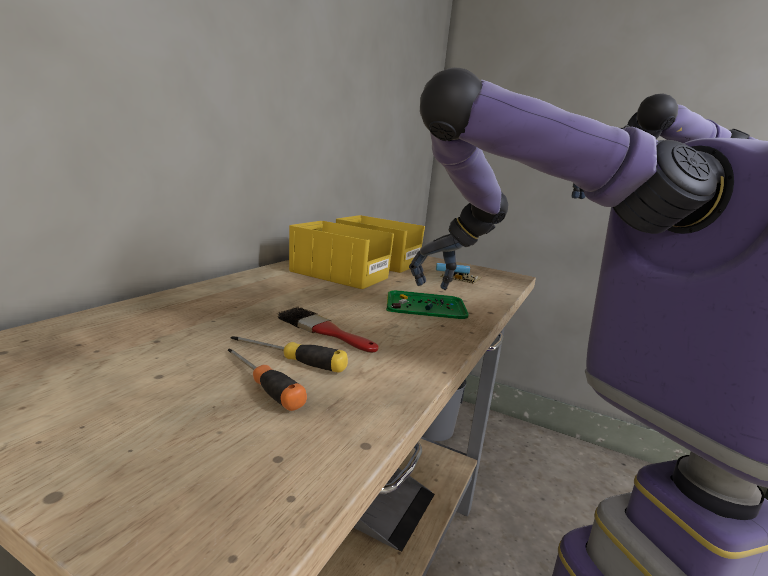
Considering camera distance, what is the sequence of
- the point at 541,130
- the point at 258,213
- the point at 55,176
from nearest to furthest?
the point at 541,130 < the point at 55,176 < the point at 258,213

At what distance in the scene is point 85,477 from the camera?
1.371 feet

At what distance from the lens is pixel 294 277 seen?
1128 mm

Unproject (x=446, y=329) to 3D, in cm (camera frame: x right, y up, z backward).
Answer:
(12.5, -8.3, -87.9)

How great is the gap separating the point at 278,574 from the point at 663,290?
2.074ft

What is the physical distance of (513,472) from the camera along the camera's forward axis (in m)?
1.85

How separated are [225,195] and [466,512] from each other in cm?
134.8

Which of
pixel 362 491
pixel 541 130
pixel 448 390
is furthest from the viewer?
pixel 448 390

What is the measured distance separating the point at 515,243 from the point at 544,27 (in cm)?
91.4

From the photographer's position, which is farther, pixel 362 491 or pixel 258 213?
pixel 258 213

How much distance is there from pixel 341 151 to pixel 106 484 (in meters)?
1.23

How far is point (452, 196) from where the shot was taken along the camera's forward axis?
7.135 feet

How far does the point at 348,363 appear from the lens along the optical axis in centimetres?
69.6

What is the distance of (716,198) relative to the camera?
59.8 centimetres

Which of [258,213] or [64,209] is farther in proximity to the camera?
[258,213]

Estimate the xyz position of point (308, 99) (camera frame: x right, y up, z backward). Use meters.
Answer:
(-0.215, 0.536, -1.250)

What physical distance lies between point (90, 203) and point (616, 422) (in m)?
2.17

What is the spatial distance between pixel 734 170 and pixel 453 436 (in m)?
1.71

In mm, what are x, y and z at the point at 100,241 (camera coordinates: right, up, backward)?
(-525, 86, -815)

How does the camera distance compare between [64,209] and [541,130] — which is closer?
[541,130]

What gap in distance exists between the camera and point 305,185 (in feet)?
4.34

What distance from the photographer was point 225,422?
0.52 meters

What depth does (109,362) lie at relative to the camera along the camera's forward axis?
0.63m
